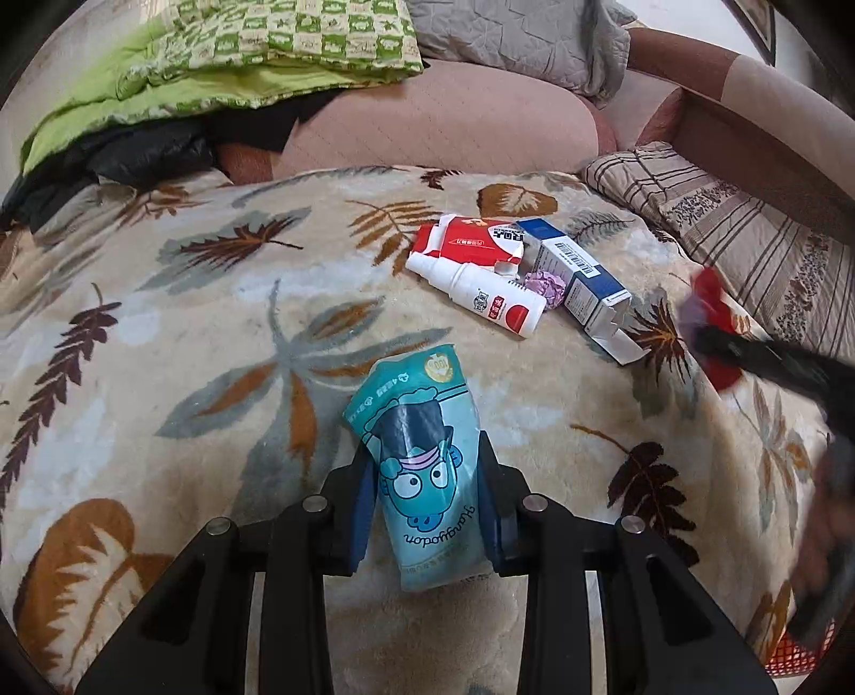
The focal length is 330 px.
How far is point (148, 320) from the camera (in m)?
0.164
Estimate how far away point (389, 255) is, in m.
0.241
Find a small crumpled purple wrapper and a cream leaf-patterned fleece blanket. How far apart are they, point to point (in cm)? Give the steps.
Small crumpled purple wrapper: at (545, 284), depth ~ 21.6 cm
Cream leaf-patterned fleece blanket: at (187, 342), depth ~ 15.8 cm
Offset across the image ~ 22.9 cm
Depth offset = 21.6 - 15.8 = 5.8 cm
Total distance = sqrt(offset across the image**2 + depth offset**2) = sqrt(22.9**2 + 5.8**2) = 23.6 cm
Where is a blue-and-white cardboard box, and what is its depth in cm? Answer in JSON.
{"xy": [574, 280], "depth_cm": 21.2}
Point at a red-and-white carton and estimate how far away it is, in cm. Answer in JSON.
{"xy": [473, 241], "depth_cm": 23.2}
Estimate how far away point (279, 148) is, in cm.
37.3
